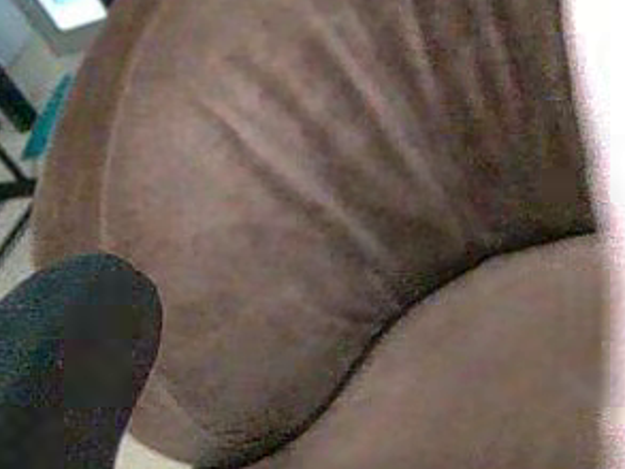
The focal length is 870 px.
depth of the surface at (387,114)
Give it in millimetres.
632
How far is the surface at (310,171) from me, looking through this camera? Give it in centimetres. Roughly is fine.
63
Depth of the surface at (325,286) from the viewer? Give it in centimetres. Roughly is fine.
65
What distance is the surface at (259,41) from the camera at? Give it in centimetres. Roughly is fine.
61
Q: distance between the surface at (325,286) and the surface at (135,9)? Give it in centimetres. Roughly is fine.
24
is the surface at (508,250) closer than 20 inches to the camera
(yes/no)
No.
